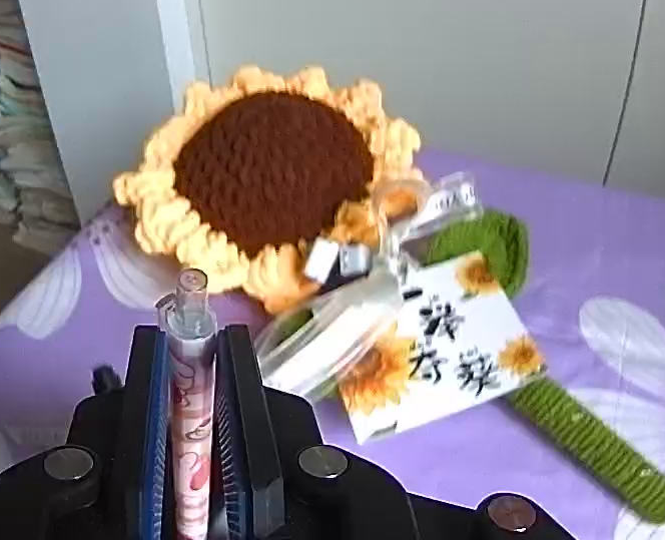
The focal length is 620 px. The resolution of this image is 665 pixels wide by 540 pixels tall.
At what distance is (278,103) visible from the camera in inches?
15.37

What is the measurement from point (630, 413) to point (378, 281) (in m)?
0.172

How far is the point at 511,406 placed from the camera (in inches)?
13.11

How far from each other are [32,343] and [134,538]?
31.9 centimetres

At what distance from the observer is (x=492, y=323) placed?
333 mm

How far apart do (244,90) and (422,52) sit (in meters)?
0.280

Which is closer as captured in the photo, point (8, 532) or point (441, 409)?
point (8, 532)

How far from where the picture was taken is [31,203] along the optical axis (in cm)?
107.9

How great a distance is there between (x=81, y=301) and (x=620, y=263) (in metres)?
0.372

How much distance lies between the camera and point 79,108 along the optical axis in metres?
0.787

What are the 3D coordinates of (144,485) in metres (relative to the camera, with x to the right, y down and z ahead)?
(-0.025, 0.031, 0.081)

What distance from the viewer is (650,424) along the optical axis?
1.047 ft

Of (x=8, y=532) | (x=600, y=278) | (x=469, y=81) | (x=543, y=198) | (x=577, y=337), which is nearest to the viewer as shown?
(x=8, y=532)

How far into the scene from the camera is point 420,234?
14.76 inches

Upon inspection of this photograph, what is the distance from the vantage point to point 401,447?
0.314 m

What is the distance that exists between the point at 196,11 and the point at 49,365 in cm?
52.0

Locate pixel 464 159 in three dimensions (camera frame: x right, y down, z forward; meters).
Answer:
(0.110, -0.087, 0.497)

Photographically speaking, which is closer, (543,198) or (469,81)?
(543,198)

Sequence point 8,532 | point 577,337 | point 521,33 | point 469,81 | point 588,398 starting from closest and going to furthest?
1. point 8,532
2. point 588,398
3. point 577,337
4. point 521,33
5. point 469,81

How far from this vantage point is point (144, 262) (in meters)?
0.408

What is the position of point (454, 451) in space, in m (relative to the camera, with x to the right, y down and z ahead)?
(0.067, 0.095, 0.313)

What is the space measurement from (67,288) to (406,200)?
22.8 cm

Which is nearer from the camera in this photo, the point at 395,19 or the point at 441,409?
the point at 441,409
